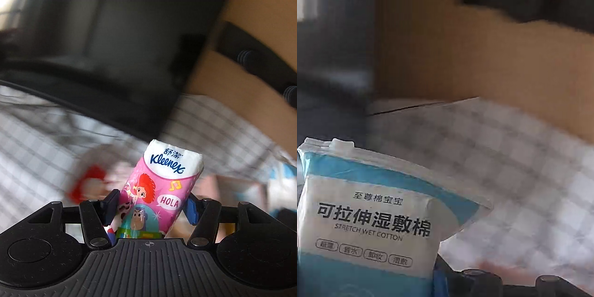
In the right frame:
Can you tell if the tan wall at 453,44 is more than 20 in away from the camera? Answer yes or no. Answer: no
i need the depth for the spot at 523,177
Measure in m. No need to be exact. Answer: I'd estimate 0.45 m.
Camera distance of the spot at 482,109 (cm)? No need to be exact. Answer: Looks like 46 cm.
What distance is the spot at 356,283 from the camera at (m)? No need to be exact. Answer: Roughly 0.10 m.
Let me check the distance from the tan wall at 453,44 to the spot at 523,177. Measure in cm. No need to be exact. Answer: approx 19 cm
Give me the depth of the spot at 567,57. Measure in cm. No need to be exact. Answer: The depth is 37 cm.
